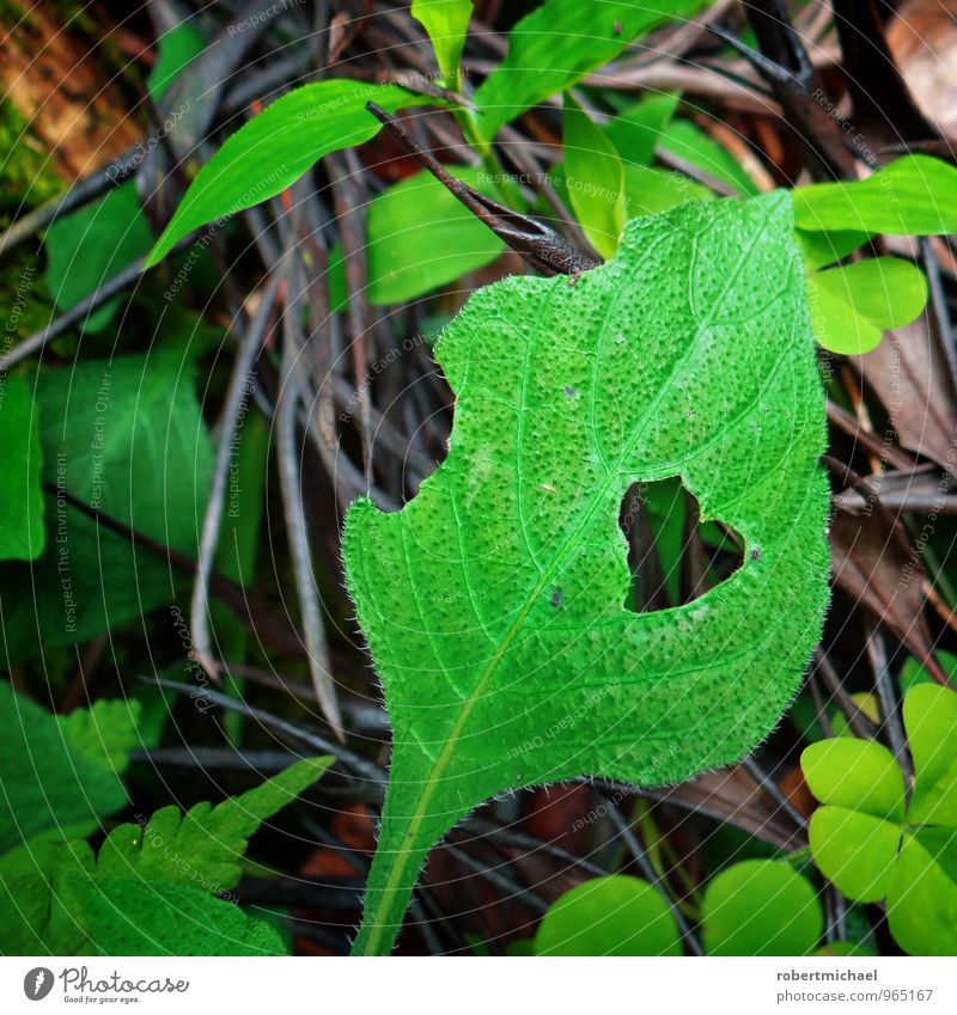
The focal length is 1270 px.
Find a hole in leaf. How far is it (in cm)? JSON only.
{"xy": [672, 546], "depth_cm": 13.9}
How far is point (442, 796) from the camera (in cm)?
13.7
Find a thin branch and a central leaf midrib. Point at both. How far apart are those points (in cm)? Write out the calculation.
Thin branch: at (297, 507), depth: about 14.9 cm
Central leaf midrib: at (531, 603), depth: about 13.4 cm
Difference across the image: about 2.9 cm
Depth difference = 14.9 - 13.4 = 1.5 cm
Total distance = sqrt(difference across the image^2 + depth difference^2) = sqrt(2.9^2 + 1.5^2) = 3.3 cm
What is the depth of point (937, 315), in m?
0.151
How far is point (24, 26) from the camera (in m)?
0.156
